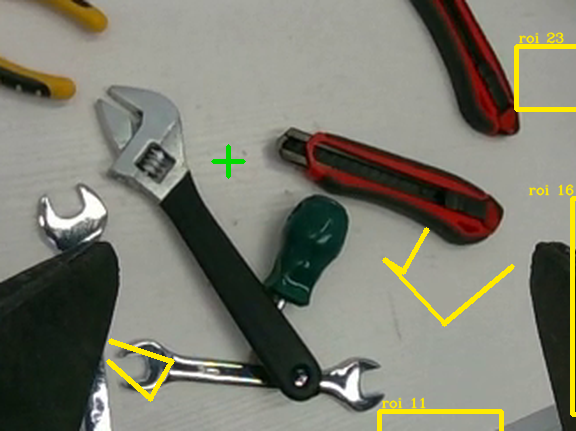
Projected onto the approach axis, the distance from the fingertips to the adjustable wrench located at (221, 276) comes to 103 millimeters.
